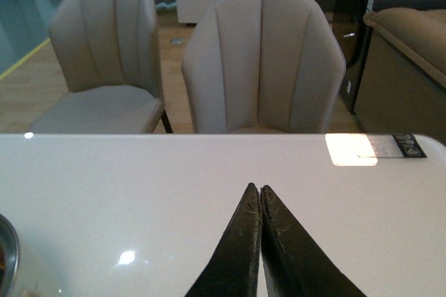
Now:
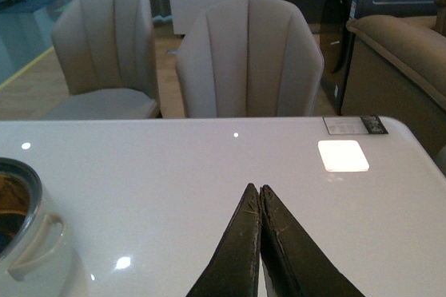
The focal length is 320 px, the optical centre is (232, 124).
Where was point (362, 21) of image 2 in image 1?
[381, 14]
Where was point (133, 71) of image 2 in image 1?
[135, 67]
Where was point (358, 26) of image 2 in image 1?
[377, 20]
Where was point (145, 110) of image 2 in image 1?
[148, 110]
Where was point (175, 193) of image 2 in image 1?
[182, 229]
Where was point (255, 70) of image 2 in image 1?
[268, 71]
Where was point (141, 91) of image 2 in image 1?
[144, 88]
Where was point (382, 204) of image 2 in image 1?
[424, 248]
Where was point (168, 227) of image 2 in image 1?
[174, 275]
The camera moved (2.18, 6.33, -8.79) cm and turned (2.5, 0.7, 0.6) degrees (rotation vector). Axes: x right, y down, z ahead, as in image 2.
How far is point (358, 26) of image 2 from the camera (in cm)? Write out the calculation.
In image 1: (377, 20)
Lens distortion: small
Corrected for the turn = (377, 20) rotated by (-2.5, -0.7, -0.6) degrees = (369, 34)
Shift in x = 369 − 358 = 11 px
Pixels from centre = 369 − 232 = 137 px
Depth = (focal length × move right − pixels from centre × move ahead) / shift = (320 × 2.18 − 137 × (-8.79)) / 11 = (697.6 − (-1204.23)) / 11 = 1901.83 / 11 = 172.9 cm
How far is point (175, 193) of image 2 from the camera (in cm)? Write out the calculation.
In image 1: (182, 229)
Lens distortion: small
Corrected for the turn = (182, 229) rotated by (-2.5, -0.7, -0.6) degrees = (178, 245)
Shift in y = 245 − 193 = 52 px
Pixels from centre = 245 − 124 = 121 px
Depth = (focal length × move down − pixels from centre × move ahead) / shift = (320 × 6.33 − 121 × (-8.79)) / 52 = (2025.6 − (-1063.59)) / 52 = 3089.19 / 52 = 59.4 cm
